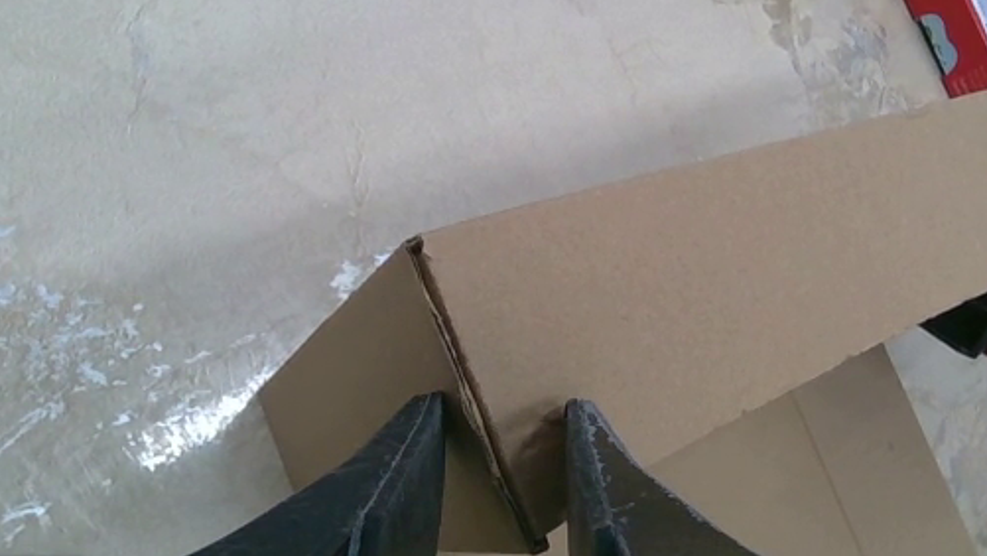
How far apart are the jaw tips and the cardboard located at x=686, y=294?
5.0 cm
